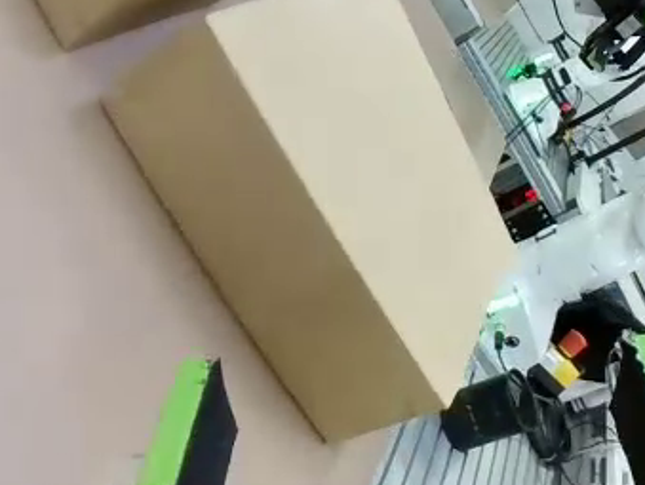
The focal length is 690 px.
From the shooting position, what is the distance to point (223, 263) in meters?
0.38

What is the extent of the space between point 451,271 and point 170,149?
19.7 centimetres

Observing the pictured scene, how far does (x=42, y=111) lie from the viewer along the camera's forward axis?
12.95 inches

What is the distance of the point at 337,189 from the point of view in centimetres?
36.4

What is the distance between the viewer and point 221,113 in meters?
0.34

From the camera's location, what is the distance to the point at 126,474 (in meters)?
0.29

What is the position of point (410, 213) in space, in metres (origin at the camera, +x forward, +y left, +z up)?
(0.425, -0.054, 0.018)

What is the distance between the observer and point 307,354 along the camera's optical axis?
0.39 metres

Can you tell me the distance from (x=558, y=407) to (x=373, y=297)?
0.87 metres

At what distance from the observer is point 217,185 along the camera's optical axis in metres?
0.36

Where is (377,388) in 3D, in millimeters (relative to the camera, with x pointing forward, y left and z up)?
(385, -30, -83)

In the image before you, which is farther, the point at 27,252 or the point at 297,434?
the point at 297,434

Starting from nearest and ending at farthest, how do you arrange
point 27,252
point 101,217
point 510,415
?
point 27,252 < point 101,217 < point 510,415

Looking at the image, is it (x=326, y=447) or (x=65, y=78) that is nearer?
(x=65, y=78)

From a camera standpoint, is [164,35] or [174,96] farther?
[164,35]

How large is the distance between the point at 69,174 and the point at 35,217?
36 mm

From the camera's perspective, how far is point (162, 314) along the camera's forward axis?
0.35m

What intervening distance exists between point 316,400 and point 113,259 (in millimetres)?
148

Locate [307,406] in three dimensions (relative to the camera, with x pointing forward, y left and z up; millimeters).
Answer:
(409, 10, -98)

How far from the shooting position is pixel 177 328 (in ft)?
1.16

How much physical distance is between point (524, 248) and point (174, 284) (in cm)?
70.8

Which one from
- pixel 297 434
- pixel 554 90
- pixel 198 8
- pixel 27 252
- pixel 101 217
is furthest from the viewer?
pixel 554 90

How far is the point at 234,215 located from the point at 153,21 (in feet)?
0.50
